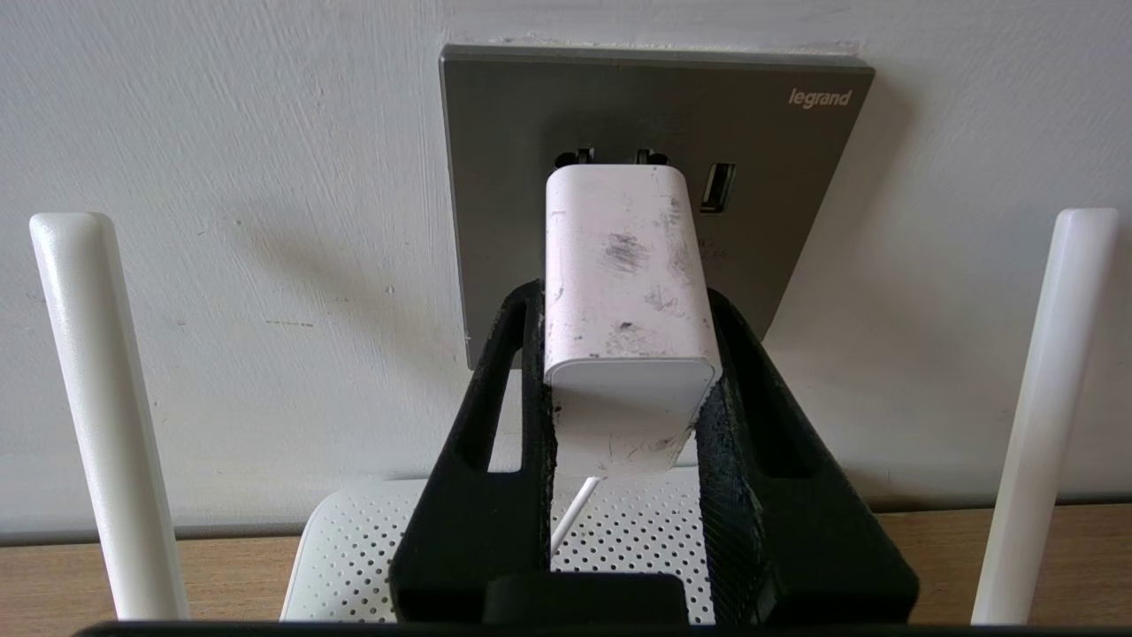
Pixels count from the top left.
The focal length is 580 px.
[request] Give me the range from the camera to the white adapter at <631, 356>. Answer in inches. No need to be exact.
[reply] 4 in.
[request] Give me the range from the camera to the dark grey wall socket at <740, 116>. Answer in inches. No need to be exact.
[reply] 5 in.
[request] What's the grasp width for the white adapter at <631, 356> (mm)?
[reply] 29 mm.
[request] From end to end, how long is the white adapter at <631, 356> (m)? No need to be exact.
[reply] 0.07 m.
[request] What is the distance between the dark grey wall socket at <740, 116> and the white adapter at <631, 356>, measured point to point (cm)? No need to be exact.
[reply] 6 cm.
